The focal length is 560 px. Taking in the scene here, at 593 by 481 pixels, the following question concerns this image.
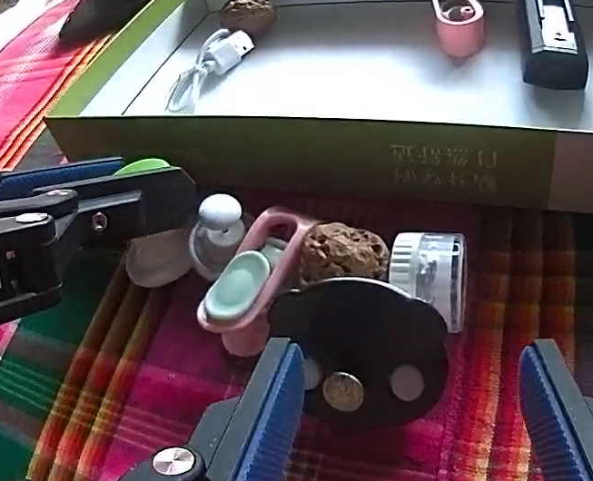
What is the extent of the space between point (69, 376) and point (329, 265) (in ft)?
0.336

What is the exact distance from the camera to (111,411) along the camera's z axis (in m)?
0.166

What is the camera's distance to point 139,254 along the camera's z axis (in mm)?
182

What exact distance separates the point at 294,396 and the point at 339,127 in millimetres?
90

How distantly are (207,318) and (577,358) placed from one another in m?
0.102

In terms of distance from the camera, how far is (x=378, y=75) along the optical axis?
23.8cm

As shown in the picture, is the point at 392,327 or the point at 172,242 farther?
the point at 172,242

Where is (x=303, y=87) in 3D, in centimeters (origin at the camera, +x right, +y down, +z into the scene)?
(0.2, -6.8, 24.5)

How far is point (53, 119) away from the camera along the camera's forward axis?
0.221 m

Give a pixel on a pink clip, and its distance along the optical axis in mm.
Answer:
(252, 280), 156 mm

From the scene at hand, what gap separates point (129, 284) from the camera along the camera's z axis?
199 mm

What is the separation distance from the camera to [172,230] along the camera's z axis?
0.585ft

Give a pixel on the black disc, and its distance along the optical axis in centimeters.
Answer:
(361, 353), 13.4 centimeters

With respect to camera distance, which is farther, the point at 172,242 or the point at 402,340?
the point at 172,242

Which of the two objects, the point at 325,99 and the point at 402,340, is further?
the point at 325,99

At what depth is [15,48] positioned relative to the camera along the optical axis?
1.292ft

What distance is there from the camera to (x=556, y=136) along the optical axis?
0.144 m

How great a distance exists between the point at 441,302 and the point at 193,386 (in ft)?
0.259

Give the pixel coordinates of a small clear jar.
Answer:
(431, 271)

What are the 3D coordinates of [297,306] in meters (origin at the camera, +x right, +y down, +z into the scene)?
(0.000, 0.016, 0.138)
